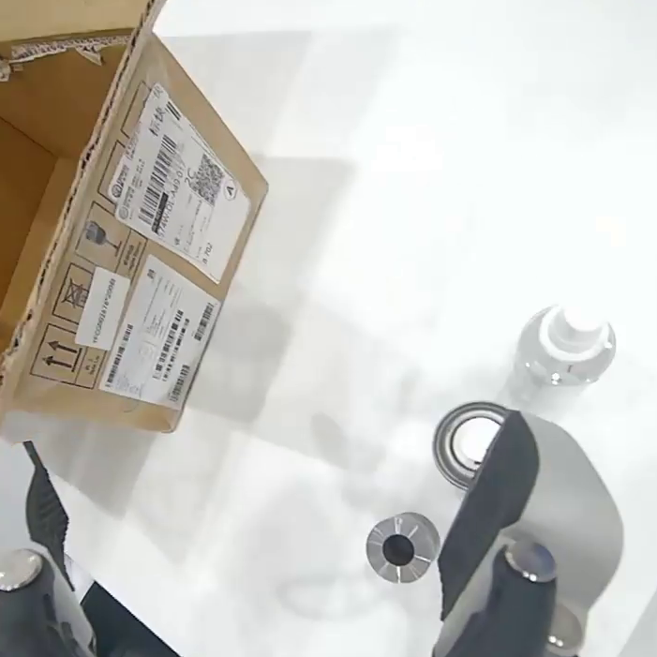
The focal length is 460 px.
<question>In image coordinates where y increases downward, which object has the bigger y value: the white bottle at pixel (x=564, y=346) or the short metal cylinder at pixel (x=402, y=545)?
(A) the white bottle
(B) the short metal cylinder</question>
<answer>(B) the short metal cylinder</answer>
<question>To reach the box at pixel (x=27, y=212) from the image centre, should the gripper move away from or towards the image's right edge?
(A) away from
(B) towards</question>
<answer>(A) away from</answer>
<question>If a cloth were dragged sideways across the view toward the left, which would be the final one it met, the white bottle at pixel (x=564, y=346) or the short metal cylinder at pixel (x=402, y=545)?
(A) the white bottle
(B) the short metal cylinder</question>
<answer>(B) the short metal cylinder</answer>
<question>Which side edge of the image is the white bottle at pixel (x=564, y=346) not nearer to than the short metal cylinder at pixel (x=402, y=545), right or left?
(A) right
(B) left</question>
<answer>(B) left</answer>
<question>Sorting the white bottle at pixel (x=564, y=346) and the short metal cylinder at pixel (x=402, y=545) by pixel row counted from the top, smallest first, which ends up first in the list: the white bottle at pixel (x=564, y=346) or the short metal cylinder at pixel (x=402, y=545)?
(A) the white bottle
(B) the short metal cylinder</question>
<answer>(A) the white bottle</answer>
